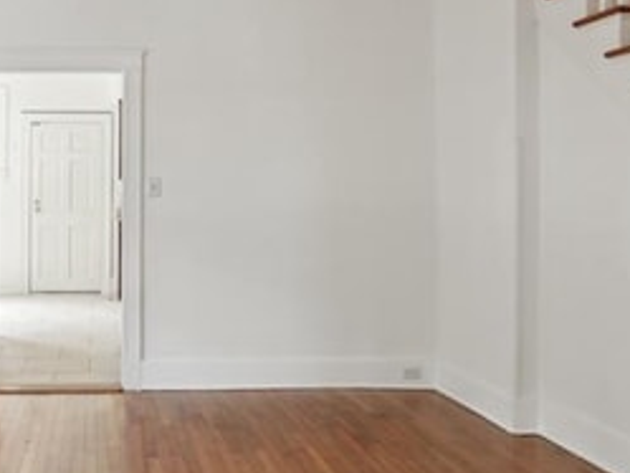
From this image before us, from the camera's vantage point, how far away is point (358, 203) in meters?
4.92

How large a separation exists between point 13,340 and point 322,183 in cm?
287

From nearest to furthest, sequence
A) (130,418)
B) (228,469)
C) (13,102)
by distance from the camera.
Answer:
1. (228,469)
2. (130,418)
3. (13,102)

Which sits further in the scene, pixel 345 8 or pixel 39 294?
pixel 39 294

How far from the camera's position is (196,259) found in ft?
15.2

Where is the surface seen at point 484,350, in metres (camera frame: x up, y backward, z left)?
(-0.61, -4.53, -0.86)

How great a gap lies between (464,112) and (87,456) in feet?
9.33

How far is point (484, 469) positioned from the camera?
368 cm

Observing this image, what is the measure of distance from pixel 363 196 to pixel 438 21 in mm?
1169

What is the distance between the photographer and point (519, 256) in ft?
13.8

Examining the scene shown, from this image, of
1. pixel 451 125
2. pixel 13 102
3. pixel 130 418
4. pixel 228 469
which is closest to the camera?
pixel 228 469

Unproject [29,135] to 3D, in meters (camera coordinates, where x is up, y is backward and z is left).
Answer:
(1.12, -7.93, 3.17)

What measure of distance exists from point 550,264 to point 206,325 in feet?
6.24

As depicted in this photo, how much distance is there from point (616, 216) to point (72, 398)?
292 cm

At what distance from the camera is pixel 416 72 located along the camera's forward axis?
4.99 m

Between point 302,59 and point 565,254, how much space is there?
6.08 ft

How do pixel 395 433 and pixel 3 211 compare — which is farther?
pixel 3 211

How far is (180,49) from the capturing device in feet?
14.9

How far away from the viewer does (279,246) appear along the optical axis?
4.79m

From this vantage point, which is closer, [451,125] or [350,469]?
[350,469]

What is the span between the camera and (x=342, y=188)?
4.89 metres

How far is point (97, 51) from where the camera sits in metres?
4.36

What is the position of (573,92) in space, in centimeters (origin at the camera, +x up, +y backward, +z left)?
(69, -395, -116)
